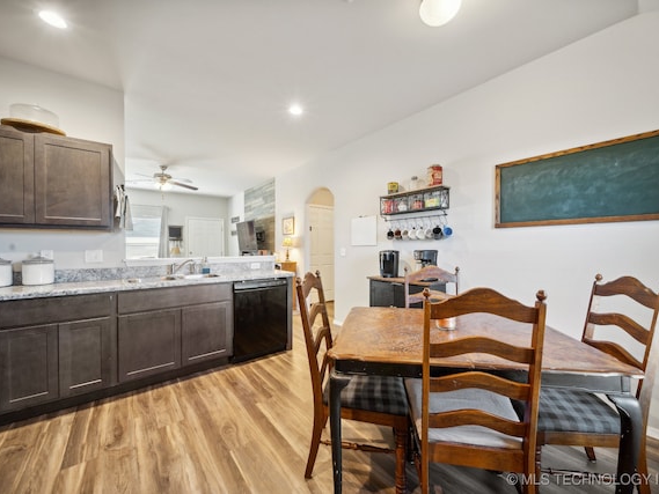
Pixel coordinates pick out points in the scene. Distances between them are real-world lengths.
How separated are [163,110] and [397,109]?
2662mm

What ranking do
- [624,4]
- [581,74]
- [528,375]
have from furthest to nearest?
[581,74] → [624,4] → [528,375]

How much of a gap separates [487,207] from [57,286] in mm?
3726

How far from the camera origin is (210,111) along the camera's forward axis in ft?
10.5

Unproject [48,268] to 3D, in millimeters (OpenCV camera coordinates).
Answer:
(-2297, 180, 2382)

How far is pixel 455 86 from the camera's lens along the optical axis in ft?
8.35

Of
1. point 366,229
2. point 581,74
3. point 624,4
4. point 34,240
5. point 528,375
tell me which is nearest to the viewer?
point 528,375

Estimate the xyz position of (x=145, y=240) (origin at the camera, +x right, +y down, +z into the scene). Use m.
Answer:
(-4.82, -0.19, 7.49)

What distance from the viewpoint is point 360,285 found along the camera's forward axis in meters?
3.81

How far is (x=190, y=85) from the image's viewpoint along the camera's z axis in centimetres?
267

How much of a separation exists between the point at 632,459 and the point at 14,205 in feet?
12.9

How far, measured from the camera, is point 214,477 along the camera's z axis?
1485 mm

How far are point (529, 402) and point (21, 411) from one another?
3.16 metres

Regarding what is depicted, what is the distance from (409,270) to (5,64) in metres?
4.12

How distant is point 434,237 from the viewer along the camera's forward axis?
2818mm

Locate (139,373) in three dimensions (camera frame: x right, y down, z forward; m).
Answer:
(-1.59, 1.07, 2.40)

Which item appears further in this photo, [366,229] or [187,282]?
[366,229]

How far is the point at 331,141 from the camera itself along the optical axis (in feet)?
13.3

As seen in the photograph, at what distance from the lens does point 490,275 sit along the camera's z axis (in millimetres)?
2436

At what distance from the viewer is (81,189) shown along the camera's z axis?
2453 millimetres

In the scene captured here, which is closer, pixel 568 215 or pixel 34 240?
pixel 568 215

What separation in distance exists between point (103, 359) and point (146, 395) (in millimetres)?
447

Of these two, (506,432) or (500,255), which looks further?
(500,255)
